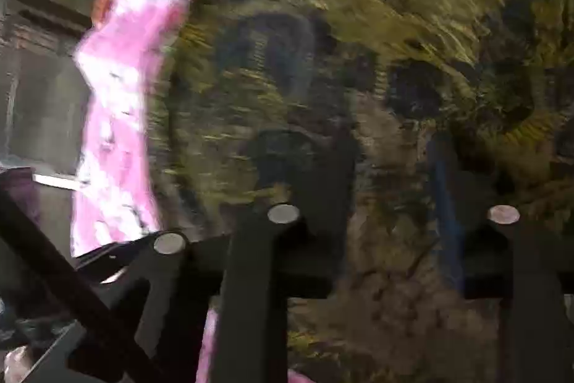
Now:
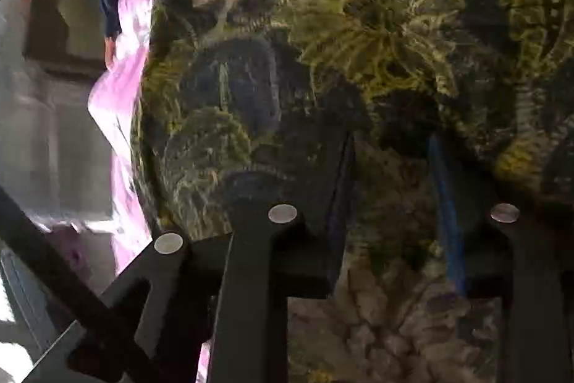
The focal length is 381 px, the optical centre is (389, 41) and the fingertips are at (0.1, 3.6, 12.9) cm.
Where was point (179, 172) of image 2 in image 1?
[204, 127]
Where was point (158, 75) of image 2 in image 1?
[190, 35]
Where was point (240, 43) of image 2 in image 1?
[278, 15]
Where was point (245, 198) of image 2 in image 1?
[275, 154]
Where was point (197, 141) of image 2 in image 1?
[226, 99]
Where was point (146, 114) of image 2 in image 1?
[173, 69]
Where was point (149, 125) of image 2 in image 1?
[176, 81]
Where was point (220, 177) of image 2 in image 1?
[248, 134]
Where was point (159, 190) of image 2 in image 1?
[175, 142]
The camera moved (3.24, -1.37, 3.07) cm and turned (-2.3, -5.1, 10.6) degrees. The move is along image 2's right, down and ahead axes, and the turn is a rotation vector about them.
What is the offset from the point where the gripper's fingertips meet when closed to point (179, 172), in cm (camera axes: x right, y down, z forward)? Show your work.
Same point in image 1: (204, 127)
Lens distortion: too large to triangulate
Depth ≈ 16.0 cm
Right of the camera ≈ -10.4 cm
Down from the camera ≈ 6.5 cm
From the fingertips = (right, down, depth) − fingertips = (-10.4, 6.5, 16.0) − (0.1, 3.6, 12.9) = (-10.5, 2.9, 3.1) cm
Would the fingertips close on that exact spot? no
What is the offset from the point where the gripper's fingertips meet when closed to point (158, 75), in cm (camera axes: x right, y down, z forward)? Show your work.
Same point in image 1: (190, 35)
Lens distortion: too large to triangulate
Depth ≈ 19.5 cm
Right of the camera ≈ -13.7 cm
Down from the camera ≈ 2.0 cm
From the fingertips = (right, down, depth) − fingertips = (-13.7, 2.0, 19.5) − (0.1, 3.6, 12.9) = (-13.8, -1.6, 6.6) cm
Would the fingertips close on that exact spot? no
